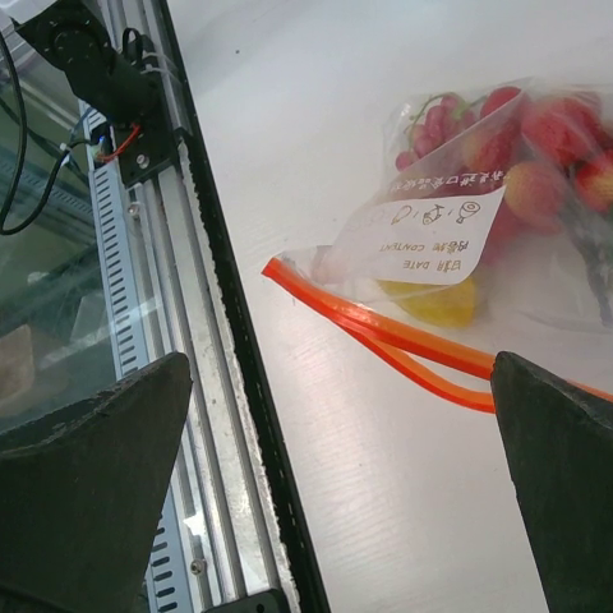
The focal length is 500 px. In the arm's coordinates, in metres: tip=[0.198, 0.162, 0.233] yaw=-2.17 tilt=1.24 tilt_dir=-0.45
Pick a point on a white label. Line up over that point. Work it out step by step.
White label: at (411, 242)
Spot straight below the gripper: (468, 422)
Offset right in the image ≈ 0.001 m
Offset up in the image ≈ 0.077 m
Image right, in the arm's axes = (cos(yaw), sin(yaw)) = (cos(-2.17), sin(-2.17)) = (-0.564, -0.826)
Image up, in the arm's axes = (-sin(yaw), cos(yaw)) = (0.826, -0.564)
Move = offset right × image right + offset up × image up = 0.001 × (-0.564, -0.826) + 0.077 × (0.826, -0.564) = (0.063, -0.044) m
Goal = tip + move = (0.198, 0.162) + (0.063, -0.044) = (0.261, 0.118) m
Distance to move = √(0.063² + (-0.044)²) = 0.077 m
Lined up before moving (within 0.02 m)? 0.077 ≥ 0.02, so no
